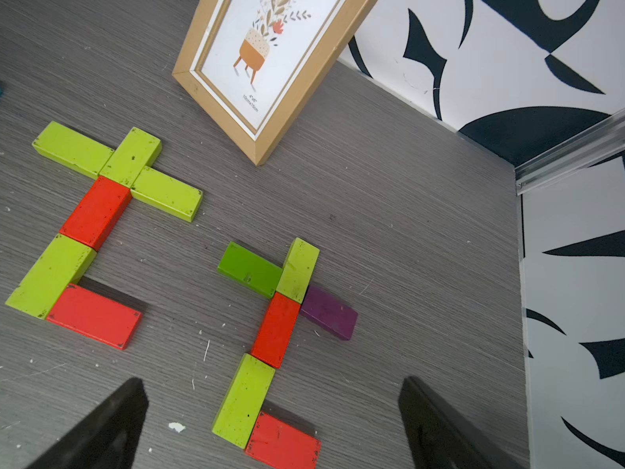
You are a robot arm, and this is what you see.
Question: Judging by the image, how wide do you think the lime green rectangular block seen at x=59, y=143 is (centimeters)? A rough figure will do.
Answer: about 3 centimeters

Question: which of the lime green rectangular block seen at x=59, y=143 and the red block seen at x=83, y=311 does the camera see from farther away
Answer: the lime green rectangular block

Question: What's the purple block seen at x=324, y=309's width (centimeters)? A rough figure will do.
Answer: about 3 centimeters

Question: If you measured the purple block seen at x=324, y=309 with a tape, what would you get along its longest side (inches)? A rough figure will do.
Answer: about 2 inches

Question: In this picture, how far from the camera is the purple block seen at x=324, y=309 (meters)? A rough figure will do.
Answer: about 0.27 meters

